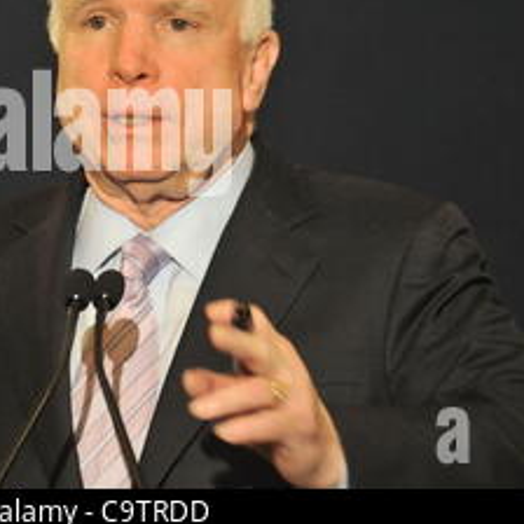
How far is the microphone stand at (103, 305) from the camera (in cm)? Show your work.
Edge pixels: (113, 270), (131, 487)
Real span ≈ 14.0 cm
Span in pixels = √((131 − 113)² + (487 − 270)²) = 218 px
Focal length ≈ 2730 px
Depth = focal length × real span ÷ span in pixels = 2730 × 14.0 ÷ 218 = 175.3 cm
